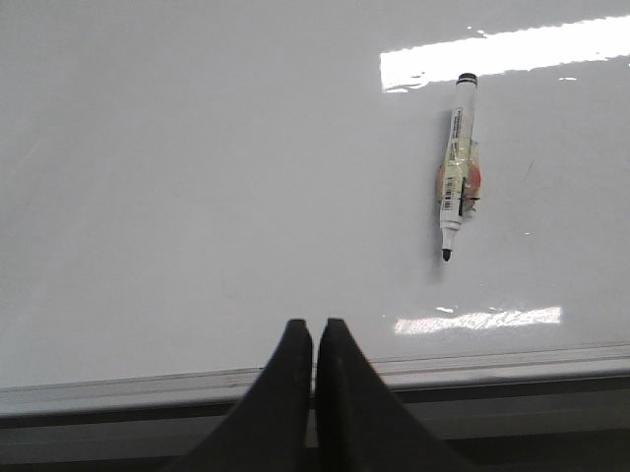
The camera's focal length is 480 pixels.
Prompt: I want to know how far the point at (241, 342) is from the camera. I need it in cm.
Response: 34.5cm.

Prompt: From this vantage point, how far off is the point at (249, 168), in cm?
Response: 38.3cm.

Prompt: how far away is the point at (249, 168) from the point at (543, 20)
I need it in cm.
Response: 26.0cm.

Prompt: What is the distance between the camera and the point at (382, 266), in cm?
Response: 34.8cm.

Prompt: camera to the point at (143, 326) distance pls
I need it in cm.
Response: 35.7cm.

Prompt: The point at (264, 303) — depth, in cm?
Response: 35.1cm.

